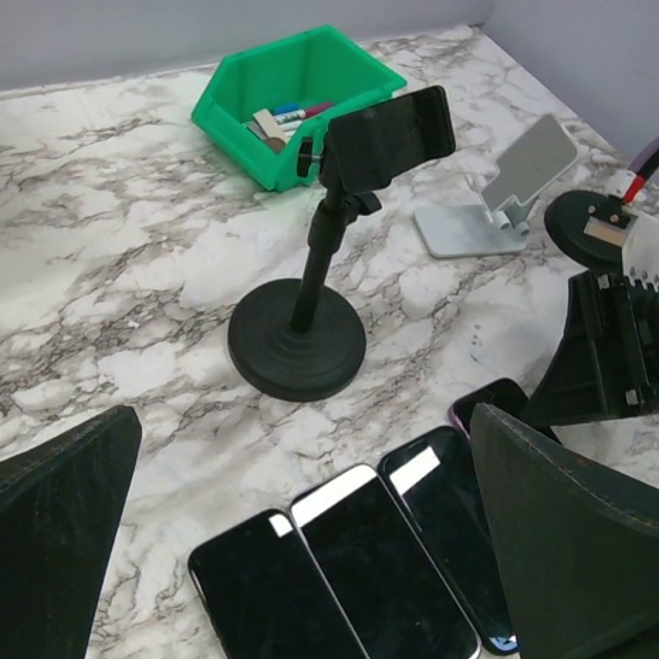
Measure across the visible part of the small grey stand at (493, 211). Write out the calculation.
Physical size: about 15.3 cm
Opposite edges: (433, 256), (577, 149)
Size in the image = sqrt((577 - 433)^2 + (256 - 149)^2) = 179 px
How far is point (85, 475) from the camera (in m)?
0.116
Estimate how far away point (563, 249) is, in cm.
58.7
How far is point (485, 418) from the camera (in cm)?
13.7
